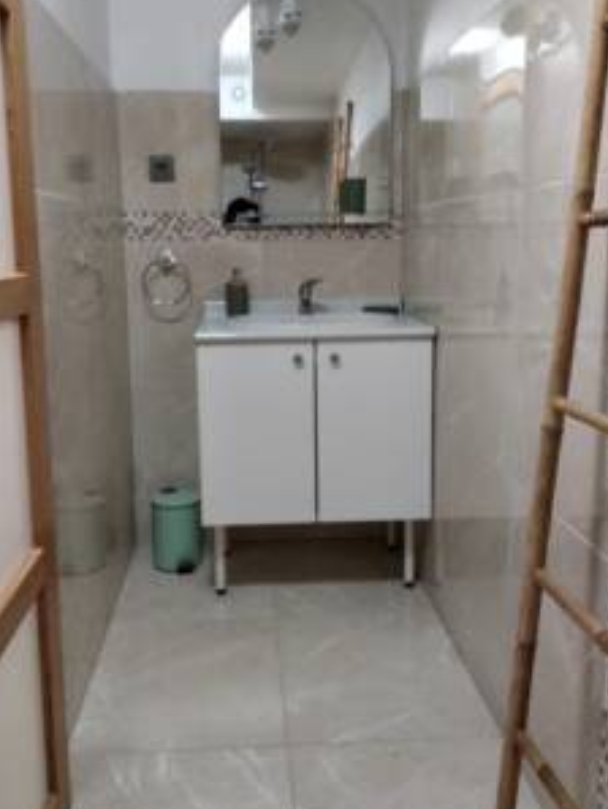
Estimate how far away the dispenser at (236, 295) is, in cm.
237.5
